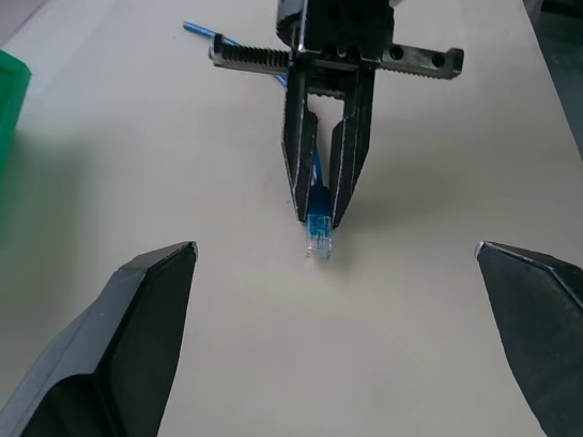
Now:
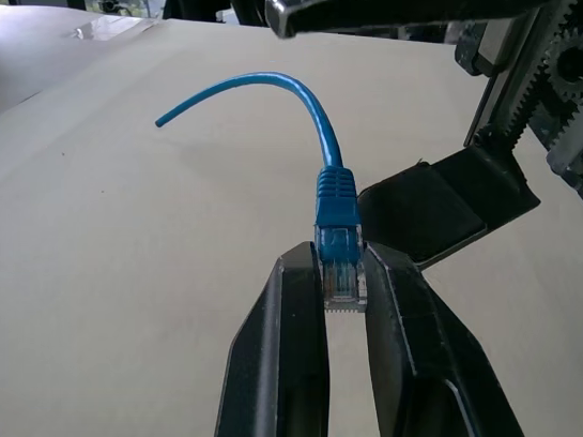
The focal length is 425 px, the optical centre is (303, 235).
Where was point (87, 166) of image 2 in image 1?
[160, 9]
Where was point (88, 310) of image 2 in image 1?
[191, 97]
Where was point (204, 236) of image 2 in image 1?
hidden
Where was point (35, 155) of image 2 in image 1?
[119, 4]
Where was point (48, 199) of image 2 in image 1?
[142, 34]
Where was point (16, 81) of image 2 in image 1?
out of view
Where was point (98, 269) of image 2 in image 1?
[190, 75]
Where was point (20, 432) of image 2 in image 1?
[175, 152]
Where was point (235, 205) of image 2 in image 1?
[273, 31]
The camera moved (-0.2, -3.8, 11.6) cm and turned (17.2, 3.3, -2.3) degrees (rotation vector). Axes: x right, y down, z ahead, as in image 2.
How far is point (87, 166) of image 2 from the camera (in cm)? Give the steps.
Match in image 1: (160, 9)
Lens distortion: small
Without the rotation = (160, 9) rotated by (-17.2, -3.3, 2.3) degrees = (155, 146)
Parallax in x = 155 - 87 = 68 px
Pixels from centre = 155 - 303 = -148 px
Depth = (focal length × move right - pixels from centre × move ahead) / parallax = (425 × (-0.2) - (-148) × 11.6) / 68 = (-85 - (-1716.8)) / 68 = 1631.8 / 68 = 24.0 cm
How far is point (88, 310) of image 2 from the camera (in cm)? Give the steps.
Match in image 1: (191, 97)
Lens distortion: small
Without the rotation = (191, 97) rotated by (-17.2, -3.3, 2.3) degrees = (174, 223)
Parallax in y = 223 - 310 = -87 px
Pixels from centre = 223 - 235 = -12 px
Depth = (focal length × move down - pixels from centre × move ahead) / parallax = (425 × (-3.8) - (-12) × 11.6) / (-87) = (-1615 - (-139.2)) / (-87) = -1475.8 / (-87) = 17.0 cm
